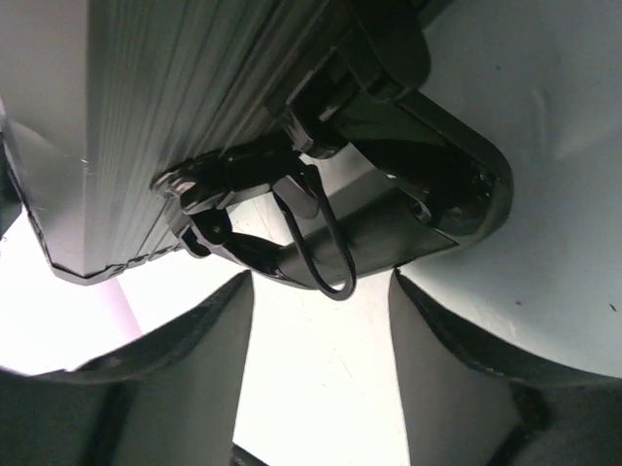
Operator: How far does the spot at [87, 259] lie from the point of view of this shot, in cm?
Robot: 17.9 centimeters
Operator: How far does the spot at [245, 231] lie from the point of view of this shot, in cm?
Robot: 25.7 centimeters
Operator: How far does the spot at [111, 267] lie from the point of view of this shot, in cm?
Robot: 22.5 centimeters
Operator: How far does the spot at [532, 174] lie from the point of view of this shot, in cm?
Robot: 10.6 centimeters
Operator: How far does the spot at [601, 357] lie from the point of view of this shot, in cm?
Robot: 10.8 centimeters
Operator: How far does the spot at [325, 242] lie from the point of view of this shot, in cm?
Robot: 14.9 centimeters
